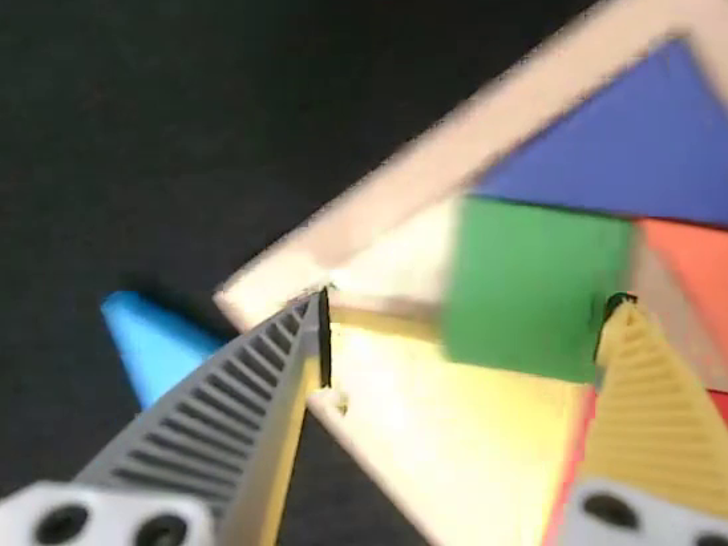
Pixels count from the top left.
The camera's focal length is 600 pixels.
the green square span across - 1.3 in
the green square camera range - 5.2 in
